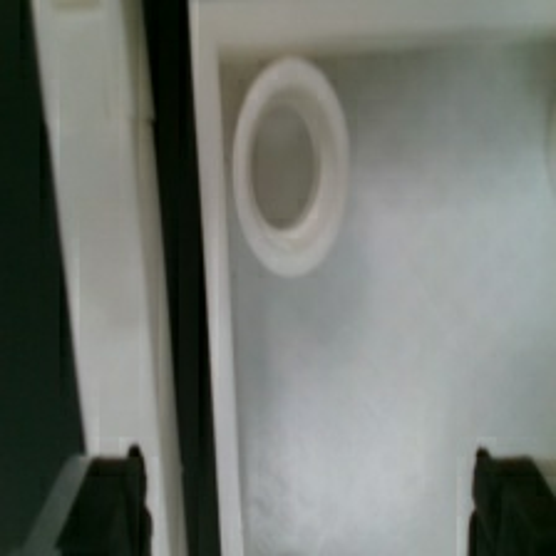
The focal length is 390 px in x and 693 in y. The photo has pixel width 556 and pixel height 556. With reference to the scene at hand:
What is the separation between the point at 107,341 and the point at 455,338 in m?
0.122

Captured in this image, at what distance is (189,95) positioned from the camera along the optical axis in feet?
0.426

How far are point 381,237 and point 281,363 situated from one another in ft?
0.146

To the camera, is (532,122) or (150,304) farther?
(532,122)

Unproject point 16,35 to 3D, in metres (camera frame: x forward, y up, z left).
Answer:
(0.121, 0.041, 0.082)

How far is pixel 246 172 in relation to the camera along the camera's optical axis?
10.9cm

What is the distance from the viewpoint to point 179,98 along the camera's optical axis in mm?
129

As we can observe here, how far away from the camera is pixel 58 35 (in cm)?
9.7

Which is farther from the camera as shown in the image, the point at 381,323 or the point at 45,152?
the point at 381,323

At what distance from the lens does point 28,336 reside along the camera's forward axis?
0.133 metres

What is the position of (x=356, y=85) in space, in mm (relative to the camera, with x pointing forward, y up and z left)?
(134, 36, -25)

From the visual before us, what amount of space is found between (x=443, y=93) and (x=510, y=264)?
46 mm

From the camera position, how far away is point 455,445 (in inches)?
6.14

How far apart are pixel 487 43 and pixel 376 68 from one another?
0.041m

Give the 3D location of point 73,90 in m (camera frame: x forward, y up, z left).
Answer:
(0.099, 0.026, 0.053)

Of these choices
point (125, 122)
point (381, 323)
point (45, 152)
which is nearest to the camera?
point (125, 122)

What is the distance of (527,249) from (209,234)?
0.396ft

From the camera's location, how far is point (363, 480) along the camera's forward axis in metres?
0.153

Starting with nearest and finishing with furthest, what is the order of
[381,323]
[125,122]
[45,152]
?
[125,122]
[45,152]
[381,323]

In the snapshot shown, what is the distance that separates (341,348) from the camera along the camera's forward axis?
0.145 m

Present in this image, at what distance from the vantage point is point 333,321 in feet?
0.471

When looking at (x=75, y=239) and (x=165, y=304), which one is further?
(x=165, y=304)

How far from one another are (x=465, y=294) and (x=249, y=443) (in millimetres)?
87
